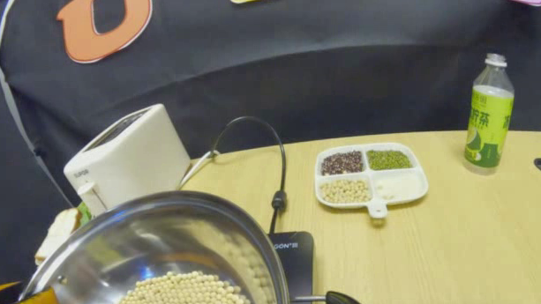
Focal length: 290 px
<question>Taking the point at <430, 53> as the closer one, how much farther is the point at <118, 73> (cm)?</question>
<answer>~8.0 cm</answer>
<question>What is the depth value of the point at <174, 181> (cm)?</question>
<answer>~49.7 cm</answer>
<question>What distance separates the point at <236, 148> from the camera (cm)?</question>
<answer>~64.7 cm</answer>
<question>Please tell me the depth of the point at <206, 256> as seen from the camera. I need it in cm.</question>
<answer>~23.0 cm</answer>
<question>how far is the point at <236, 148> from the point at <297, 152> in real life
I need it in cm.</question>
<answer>~17.2 cm</answer>
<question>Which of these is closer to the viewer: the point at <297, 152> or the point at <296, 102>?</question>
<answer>the point at <297, 152></answer>
